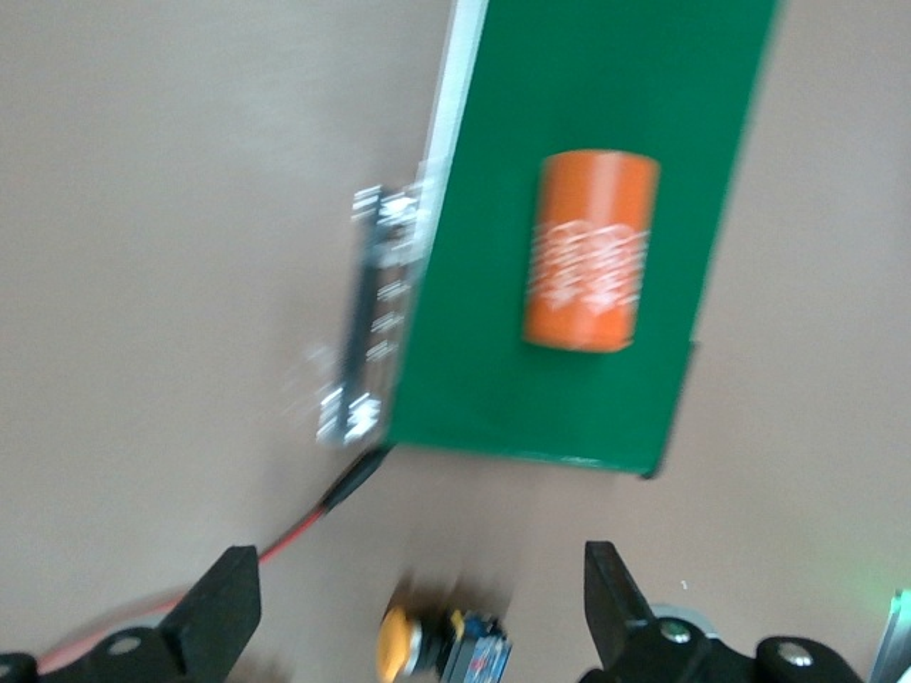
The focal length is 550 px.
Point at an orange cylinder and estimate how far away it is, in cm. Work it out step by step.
Position in the image: (595, 191)
Edge pixels: (576, 348), (604, 151)
Span in the image = sqrt((604 - 576)**2 + (348 - 151)**2) = 199 px
Actual span ~ 8.8 cm
Depth = focal length * actual span / span in the image = 550 * 8.8 / 199 = 24.3 cm
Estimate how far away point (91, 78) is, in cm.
26.7
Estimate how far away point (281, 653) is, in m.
0.339
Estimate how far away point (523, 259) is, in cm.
26.0
